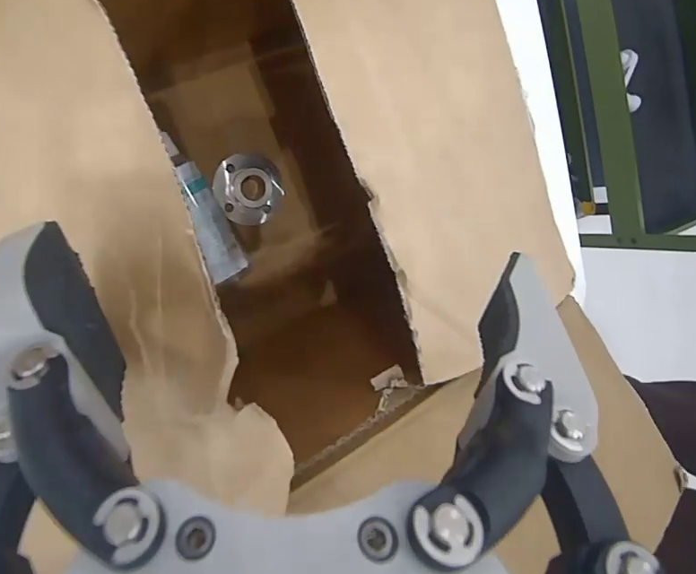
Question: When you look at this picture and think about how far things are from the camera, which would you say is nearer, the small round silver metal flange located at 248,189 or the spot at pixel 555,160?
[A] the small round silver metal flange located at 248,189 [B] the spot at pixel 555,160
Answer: [A] the small round silver metal flange located at 248,189

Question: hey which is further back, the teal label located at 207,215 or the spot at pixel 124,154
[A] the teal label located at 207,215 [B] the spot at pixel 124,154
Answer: [A] the teal label located at 207,215

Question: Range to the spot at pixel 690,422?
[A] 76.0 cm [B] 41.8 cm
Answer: [A] 76.0 cm

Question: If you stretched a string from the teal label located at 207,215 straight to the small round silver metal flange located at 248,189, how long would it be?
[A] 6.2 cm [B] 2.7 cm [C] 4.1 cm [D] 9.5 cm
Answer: [C] 4.1 cm

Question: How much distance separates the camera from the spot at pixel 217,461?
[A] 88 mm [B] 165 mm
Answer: [B] 165 mm

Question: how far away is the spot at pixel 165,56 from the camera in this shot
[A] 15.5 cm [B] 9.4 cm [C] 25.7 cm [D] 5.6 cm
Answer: [C] 25.7 cm

